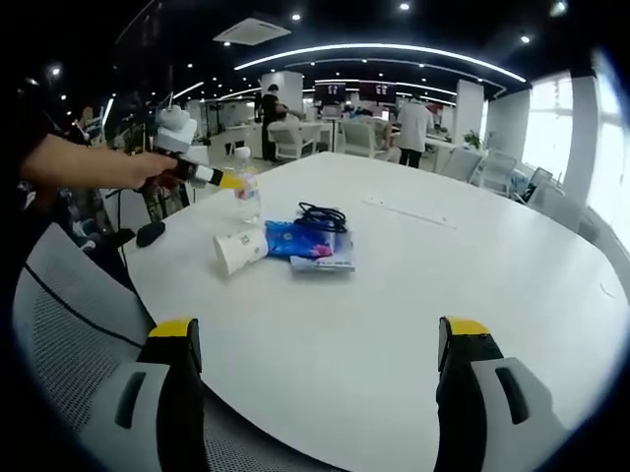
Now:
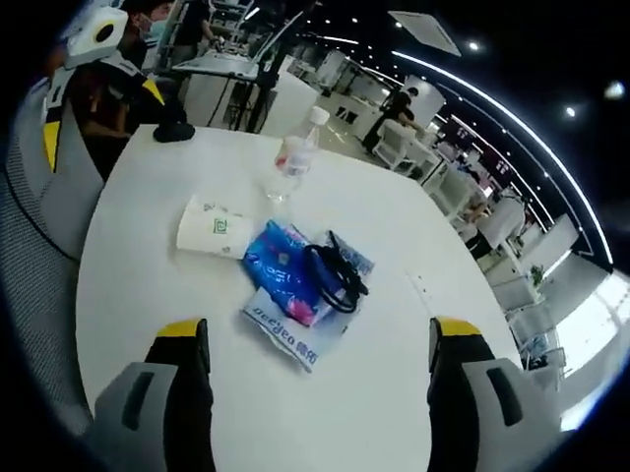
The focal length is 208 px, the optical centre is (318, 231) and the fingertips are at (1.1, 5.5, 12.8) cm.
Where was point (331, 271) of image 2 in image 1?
[318, 217]
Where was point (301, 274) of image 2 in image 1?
[304, 233]
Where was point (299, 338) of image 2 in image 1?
[333, 260]
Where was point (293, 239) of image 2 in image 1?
[286, 222]
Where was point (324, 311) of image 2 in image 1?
[332, 239]
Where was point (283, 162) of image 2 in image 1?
[242, 193]
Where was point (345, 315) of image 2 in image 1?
[344, 234]
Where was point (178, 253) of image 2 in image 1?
[229, 278]
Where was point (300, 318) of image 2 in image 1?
[323, 252]
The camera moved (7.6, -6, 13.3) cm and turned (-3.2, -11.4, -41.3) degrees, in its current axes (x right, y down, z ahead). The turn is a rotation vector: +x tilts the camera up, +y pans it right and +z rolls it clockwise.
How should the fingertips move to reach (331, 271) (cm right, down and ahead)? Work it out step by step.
Match in image 1: (318, 217)
Lens distortion: small
With the camera's turn undone = (318, 217) rotated by (3.2, 11.4, 41.3) degrees = (370, 224)
Disparity in y = 224 - 271 = -47 px
Pixels from centre = 224 - 231 = -7 px
Depth = (focal length × move down - pixels from centre × move ahead) / disparity = (208 × (-6) - (-7) × 13.3) / (-47) = (-1248 - (-93.1)) / (-47) = -1154.9 / (-47) = 24.6 cm
Right of the camera ≈ 1.6 cm
Down from the camera ≈ 4.9 cm
From the fingertips = (right, down, depth) - fingertips = (1.6, 4.9, 24.6) - (1.1, 5.5, 12.8) = (0.5, -0.6, 11.8) cm
If I closed now, would that point be between the fingertips? no
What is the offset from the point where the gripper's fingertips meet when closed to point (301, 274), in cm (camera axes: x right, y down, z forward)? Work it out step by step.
Match in image 1: (304, 233)
Lens distortion: small
With the camera's turn undone = (304, 233) rotated by (3.2, 11.4, 41.3) degrees = (348, 227)
Disparity in x = 348 - 301 = 47 px
Pixels from centre = 348 - 318 = 30 px
Depth = (focal length × move right - pixels from centre × move ahead) / disparity = (208 × 7.6 - 30 × 13.3) / 47 = (1580.8 - 399) / 47 = 1181.8 / 47 = 25.1 cm
Right of the camera ≈ -2.1 cm
Down from the camera ≈ 5.4 cm
From the fingertips = (right, down, depth) - fingertips = (-2.1, 5.4, 25.1) - (1.1, 5.5, 12.8) = (-3.2, -0.1, 12.3) cm
If I closed now, would that point be between the fingertips? no
